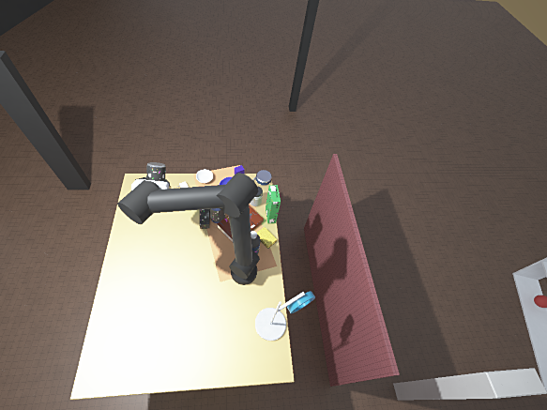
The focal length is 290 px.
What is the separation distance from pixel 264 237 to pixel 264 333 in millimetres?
412

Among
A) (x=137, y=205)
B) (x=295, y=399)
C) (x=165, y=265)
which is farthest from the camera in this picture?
(x=295, y=399)

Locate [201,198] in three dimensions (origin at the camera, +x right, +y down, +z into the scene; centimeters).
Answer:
(-20.2, -1.9, 81.0)

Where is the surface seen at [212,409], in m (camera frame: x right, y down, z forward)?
(-0.322, 1.068, 1.524)

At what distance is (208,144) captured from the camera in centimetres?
257.7

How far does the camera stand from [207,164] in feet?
8.02

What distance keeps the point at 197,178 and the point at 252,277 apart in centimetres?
60.7

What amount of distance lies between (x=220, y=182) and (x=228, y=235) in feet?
1.01

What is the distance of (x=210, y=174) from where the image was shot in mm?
1551

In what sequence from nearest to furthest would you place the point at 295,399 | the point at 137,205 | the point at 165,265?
1. the point at 137,205
2. the point at 165,265
3. the point at 295,399

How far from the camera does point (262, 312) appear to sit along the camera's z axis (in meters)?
1.19

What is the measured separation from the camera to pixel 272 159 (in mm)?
2555

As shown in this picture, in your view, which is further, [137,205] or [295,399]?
[295,399]

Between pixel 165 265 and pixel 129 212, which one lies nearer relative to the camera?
pixel 129 212

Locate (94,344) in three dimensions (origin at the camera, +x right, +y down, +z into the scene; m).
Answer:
(-0.667, 0.518, 1.067)

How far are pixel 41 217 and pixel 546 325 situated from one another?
11.438ft

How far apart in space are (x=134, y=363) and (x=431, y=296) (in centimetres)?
184.2

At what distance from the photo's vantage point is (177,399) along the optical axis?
1529mm

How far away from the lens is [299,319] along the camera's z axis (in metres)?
1.83

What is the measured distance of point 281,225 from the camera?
2196 mm

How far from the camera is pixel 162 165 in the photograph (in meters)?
1.06

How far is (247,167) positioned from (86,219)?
1255 mm
